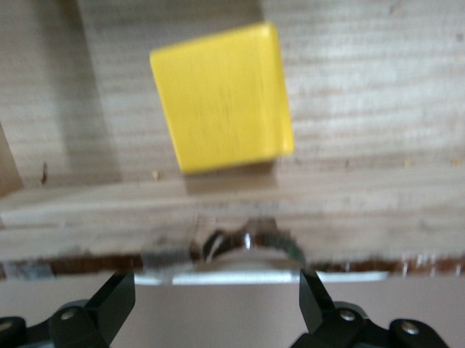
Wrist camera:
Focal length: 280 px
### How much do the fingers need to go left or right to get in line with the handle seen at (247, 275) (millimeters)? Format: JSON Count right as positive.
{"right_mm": 16}

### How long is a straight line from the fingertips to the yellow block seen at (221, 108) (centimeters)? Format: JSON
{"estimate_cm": 10.0}

